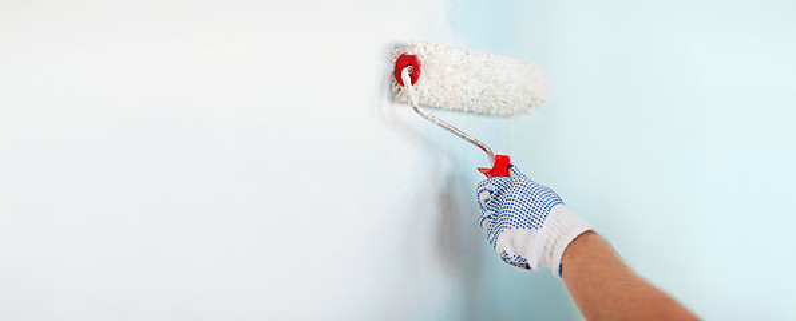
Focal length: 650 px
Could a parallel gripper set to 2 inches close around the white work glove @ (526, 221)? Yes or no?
No.
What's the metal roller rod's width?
About 0.3 inches.
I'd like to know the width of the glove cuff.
About 2.9 inches.
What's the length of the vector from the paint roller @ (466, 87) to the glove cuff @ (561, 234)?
About 8.8 inches.
